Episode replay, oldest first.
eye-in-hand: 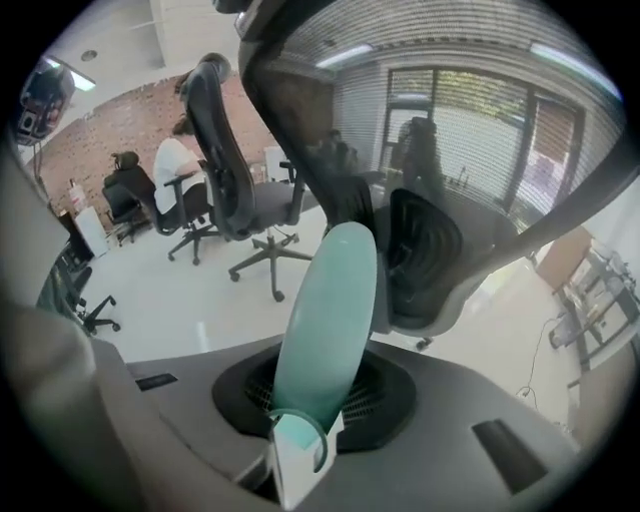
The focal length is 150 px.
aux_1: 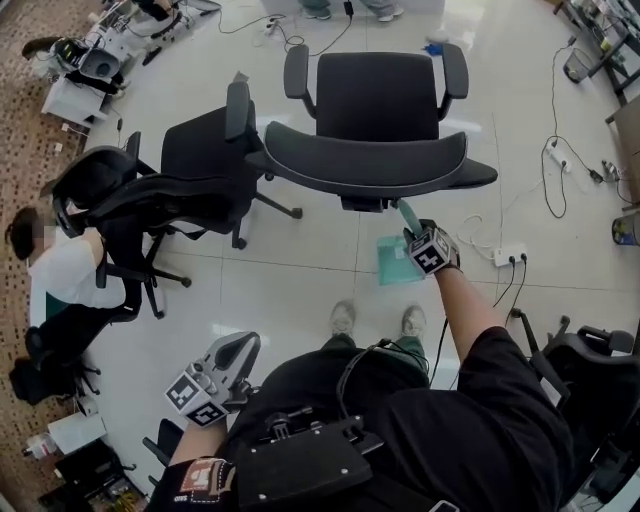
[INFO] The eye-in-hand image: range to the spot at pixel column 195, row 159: 1.00 m
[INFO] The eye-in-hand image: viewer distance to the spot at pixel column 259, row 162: 3.79 m
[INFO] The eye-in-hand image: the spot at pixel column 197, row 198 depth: 1.23 m
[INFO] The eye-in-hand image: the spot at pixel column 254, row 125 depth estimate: 3.06 m
